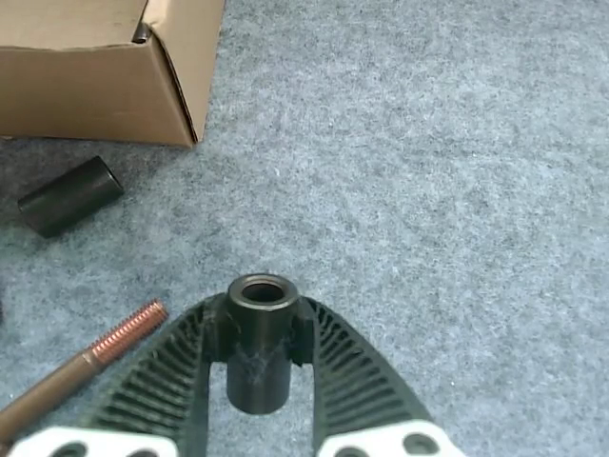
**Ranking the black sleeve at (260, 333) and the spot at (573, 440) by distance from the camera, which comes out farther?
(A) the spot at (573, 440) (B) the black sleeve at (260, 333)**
A

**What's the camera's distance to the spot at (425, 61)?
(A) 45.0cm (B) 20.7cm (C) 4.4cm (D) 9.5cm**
B

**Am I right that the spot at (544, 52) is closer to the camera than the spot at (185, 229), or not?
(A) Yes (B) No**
B

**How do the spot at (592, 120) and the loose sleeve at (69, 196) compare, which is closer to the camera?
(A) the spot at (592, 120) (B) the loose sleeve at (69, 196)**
B

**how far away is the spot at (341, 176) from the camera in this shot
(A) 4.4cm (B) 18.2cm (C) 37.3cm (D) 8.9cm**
B

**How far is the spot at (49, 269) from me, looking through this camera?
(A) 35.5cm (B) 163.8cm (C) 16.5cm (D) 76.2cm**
C

